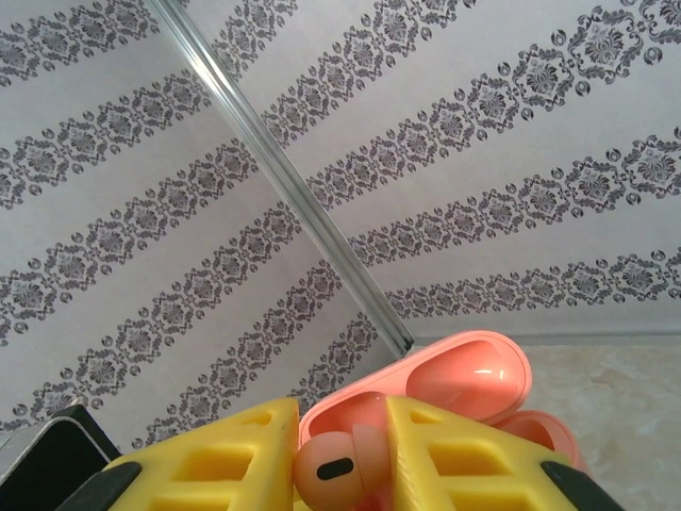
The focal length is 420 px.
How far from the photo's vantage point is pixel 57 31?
23.38 inches

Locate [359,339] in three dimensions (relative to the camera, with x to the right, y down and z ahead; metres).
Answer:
(0.036, 0.156, 0.827)

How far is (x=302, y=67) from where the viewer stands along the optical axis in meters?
0.616

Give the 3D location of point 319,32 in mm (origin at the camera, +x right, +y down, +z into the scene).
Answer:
(-28, -308, 563)

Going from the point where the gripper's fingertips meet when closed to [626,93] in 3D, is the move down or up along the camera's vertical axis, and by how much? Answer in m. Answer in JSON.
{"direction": "up", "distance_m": 0.196}

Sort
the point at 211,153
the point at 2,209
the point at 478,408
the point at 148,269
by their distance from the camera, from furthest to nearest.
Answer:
the point at 211,153
the point at 148,269
the point at 2,209
the point at 478,408

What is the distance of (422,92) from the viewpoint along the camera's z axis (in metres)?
0.526

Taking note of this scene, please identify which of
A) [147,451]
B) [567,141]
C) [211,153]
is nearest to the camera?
[147,451]

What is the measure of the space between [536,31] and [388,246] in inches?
15.90

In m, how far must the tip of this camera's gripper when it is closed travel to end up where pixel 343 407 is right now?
0.013

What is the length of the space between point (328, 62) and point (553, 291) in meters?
0.452

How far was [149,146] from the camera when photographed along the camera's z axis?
0.646 m

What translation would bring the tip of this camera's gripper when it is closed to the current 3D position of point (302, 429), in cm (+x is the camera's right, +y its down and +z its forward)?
(-1.0, 0.7, 1.1)

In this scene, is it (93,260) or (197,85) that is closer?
(93,260)

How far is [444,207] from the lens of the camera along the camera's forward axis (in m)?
0.616

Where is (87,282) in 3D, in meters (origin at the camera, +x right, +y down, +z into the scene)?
(-0.347, 0.031, 0.569)

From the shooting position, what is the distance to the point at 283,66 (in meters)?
0.635

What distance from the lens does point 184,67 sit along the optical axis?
2.289ft

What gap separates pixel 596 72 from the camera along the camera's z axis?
0.404 meters

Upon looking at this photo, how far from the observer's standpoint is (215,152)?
0.709 metres

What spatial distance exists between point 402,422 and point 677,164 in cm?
47.8

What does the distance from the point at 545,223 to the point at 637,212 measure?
0.331 ft

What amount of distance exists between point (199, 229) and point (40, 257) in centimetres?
21.6

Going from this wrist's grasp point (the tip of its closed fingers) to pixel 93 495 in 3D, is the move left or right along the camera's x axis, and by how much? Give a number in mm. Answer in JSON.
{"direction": "left", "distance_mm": 34}

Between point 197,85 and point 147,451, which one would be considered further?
point 197,85

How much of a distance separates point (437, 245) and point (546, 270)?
0.543 ft
